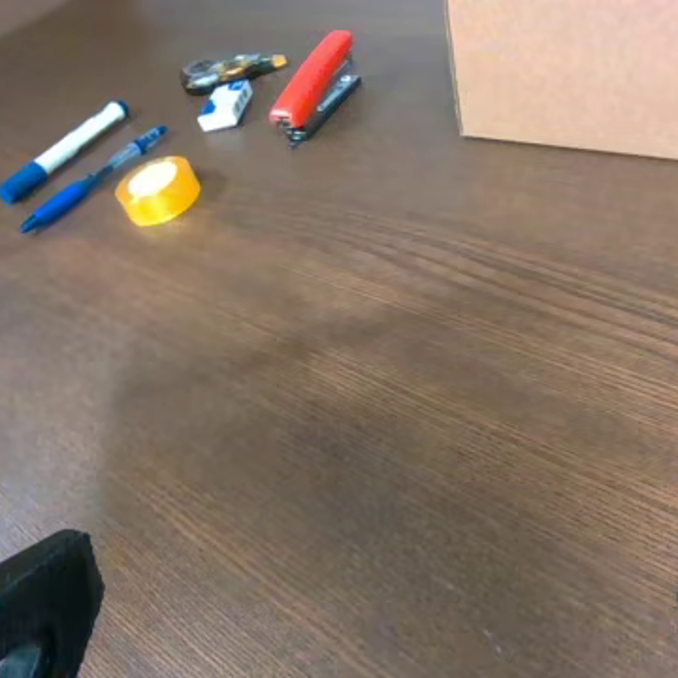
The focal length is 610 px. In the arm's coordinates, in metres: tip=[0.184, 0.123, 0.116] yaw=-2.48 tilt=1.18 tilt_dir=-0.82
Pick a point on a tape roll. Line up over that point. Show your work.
Tape roll: at (161, 187)
Going straight down, the gripper lands: below the image
Error right in the image ≈ -0.185 m
Error up in the image ≈ 0.317 m
Image right, in the arm's axes = (cos(yaw), sin(yaw)) = (cos(-2.48), sin(-2.48)) = (-0.789, -0.614)
Image up, in the arm's axes = (-sin(yaw), cos(yaw)) = (0.614, -0.789)
Move = error right * image right + error up * image up = -0.185 * (-0.789, -0.614) + 0.317 * (0.614, -0.789) = (0.341, -0.137) m
Goal = tip + move = (0.184, 0.123) + (0.341, -0.137) = (0.525, -0.014) m
Length of the move = sqrt(0.341^2 + (-0.137)^2) = 0.367 m
Lined up before the move (within 0.02 m)? 0.367 >= 0.02, so no
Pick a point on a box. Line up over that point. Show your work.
Box: at (663, 78)
Going straight down, the gripper lands: below the image
Error right in the image ≈ 0.129 m
Error up in the image ≈ 0.281 m
Image right, in the arm's axes = (cos(yaw), sin(yaw)) = (cos(-2.48), sin(-2.48)) = (-0.789, -0.614)
Image up, in the arm's axes = (-sin(yaw), cos(yaw)) = (0.614, -0.789)
Move = error right * image right + error up * image up = 0.129 * (-0.789, -0.614) + 0.281 * (0.614, -0.789) = (0.071, -0.301) m
Goal = tip + move = (0.184, 0.123) + (0.071, -0.301) = (0.255, -0.178) m
Length of the move = sqrt(0.071^2 + (-0.301)^2) = 0.309 m
Lined up before the move (within 0.02 m)? 0.309 >= 0.02, so no
